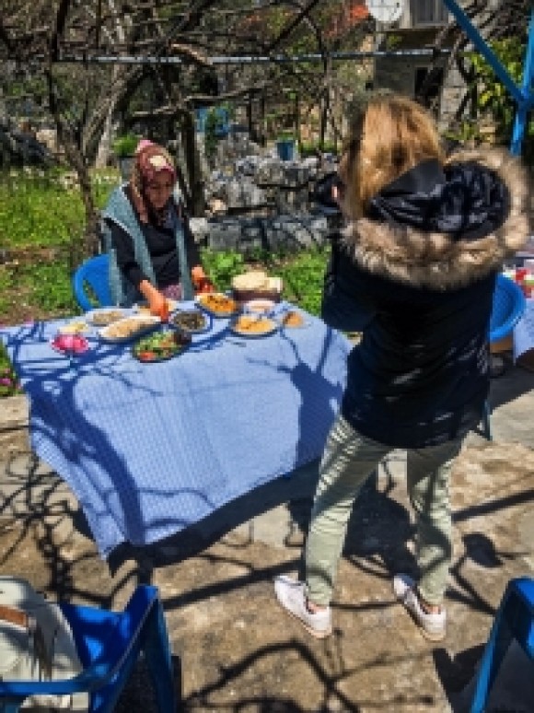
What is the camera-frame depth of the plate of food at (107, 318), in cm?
284.2
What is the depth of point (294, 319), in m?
2.81
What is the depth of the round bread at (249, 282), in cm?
297.5
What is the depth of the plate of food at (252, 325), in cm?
269.3
